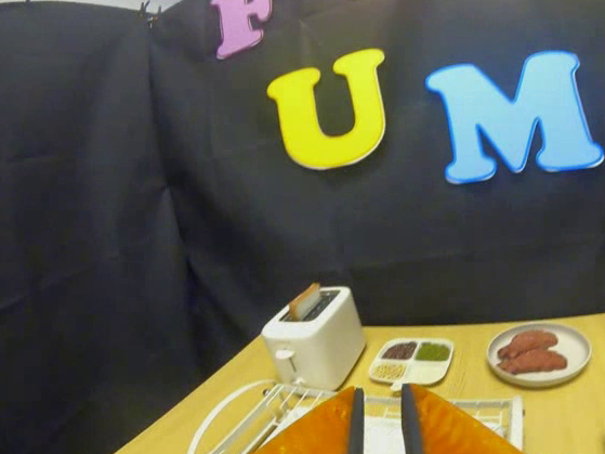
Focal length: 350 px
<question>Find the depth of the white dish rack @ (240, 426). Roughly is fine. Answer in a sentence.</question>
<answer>The white dish rack @ (240, 426) sits about 44 centimetres away.</answer>
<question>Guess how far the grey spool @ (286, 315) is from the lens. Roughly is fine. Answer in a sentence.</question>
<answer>No grey spool in view, so I can't say.</answer>
